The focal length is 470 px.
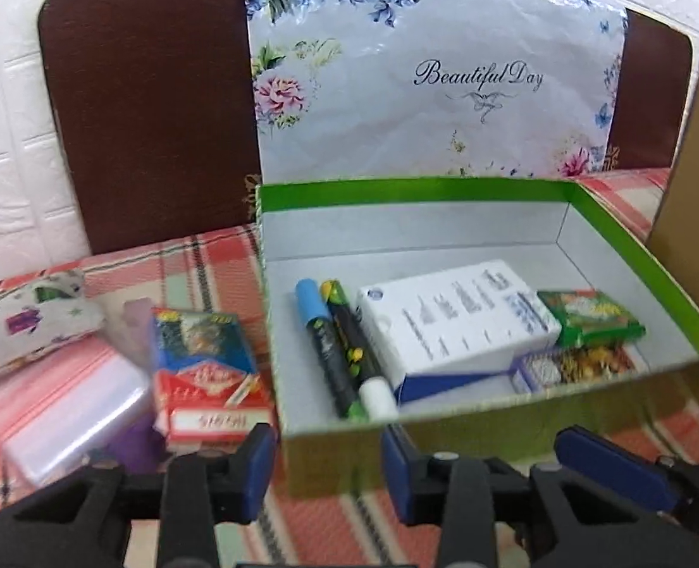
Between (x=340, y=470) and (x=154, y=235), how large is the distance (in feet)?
1.000

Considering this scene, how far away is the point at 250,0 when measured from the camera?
0.324 m

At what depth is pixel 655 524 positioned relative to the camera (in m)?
0.061

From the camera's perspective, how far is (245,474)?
97mm

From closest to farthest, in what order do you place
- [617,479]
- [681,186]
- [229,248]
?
[617,479] < [681,186] < [229,248]

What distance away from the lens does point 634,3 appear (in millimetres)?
475

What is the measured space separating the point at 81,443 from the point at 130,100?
0.889 ft

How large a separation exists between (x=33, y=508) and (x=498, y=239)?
1.289ft

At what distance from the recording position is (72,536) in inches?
2.23

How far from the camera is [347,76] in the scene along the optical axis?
395mm

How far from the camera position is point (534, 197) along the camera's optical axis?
38.3cm

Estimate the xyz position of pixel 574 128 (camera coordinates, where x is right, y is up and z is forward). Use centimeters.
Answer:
(28.6, 20.3, 53.2)

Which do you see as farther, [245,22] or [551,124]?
[551,124]

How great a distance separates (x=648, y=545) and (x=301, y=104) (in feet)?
1.320

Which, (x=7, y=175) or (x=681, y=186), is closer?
(x=681, y=186)

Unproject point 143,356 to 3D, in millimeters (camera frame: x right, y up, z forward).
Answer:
(-136, -46, 289)

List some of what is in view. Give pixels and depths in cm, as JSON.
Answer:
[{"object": "yellow-capped black marker", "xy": [355, 354], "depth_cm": 27.7}, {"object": "white carton", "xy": [456, 322], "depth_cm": 27.9}, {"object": "pink plastic case", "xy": [64, 405], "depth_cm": 21.8}, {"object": "blue-capped marker", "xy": [317, 332], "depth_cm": 29.7}, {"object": "floral pouch", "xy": [19, 329], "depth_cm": 23.4}, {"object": "green box", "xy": [649, 256], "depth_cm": 30.0}]

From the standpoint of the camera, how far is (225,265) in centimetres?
37.8
